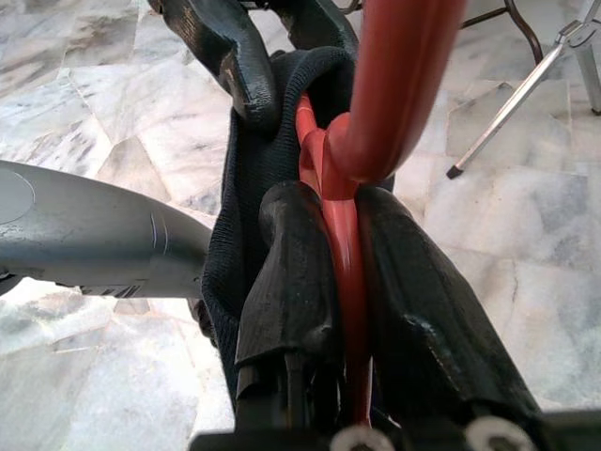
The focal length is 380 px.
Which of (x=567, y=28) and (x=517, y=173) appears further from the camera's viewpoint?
(x=517, y=173)

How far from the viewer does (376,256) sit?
2.65 inches

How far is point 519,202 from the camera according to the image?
927 mm

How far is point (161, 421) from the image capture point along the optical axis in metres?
0.787

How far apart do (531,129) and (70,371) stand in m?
1.327

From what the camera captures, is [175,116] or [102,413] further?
[175,116]

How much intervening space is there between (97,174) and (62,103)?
0.440 m

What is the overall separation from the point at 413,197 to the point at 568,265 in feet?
1.213

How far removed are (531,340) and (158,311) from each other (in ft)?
2.727

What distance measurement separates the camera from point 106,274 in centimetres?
30.0

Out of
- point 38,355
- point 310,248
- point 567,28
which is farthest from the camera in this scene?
point 38,355

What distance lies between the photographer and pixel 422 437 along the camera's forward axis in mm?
62

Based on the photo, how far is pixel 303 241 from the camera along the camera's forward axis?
0.069 m

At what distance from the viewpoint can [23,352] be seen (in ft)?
3.040

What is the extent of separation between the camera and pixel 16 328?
0.966 metres

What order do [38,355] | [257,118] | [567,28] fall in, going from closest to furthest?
[257,118] < [567,28] < [38,355]

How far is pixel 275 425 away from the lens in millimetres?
65

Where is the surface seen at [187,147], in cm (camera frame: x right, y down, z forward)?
(-36.5, -23.2, 118.7)

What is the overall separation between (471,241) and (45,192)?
0.860 m

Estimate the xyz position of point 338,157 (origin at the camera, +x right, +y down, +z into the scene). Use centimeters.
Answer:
(0.6, -1.2, 6.9)

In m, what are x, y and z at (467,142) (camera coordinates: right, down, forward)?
(0.454, -0.220, 1.043)

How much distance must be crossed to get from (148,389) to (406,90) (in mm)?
923
